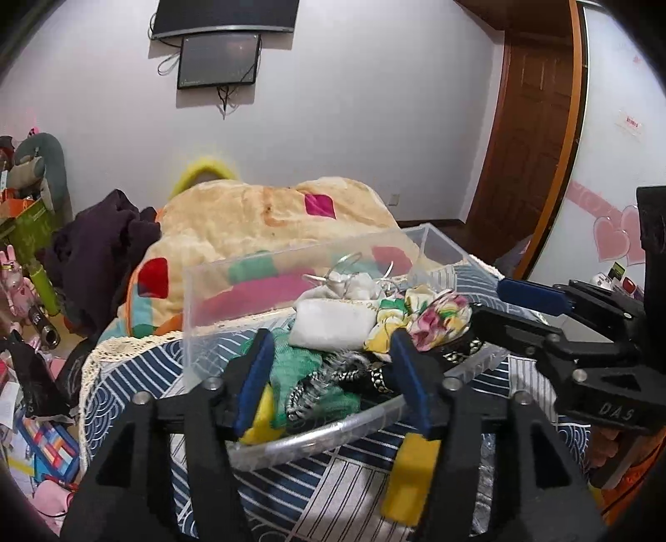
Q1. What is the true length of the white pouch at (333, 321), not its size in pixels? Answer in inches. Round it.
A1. 2 inches

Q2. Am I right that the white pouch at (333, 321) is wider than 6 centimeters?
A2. No

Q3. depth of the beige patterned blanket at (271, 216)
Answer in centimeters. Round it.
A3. 60 centimeters

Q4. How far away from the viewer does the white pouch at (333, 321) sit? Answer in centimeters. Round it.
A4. 18 centimeters

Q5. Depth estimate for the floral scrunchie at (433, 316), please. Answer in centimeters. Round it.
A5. 15 centimeters

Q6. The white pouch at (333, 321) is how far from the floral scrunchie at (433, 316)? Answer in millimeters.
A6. 70 millimeters

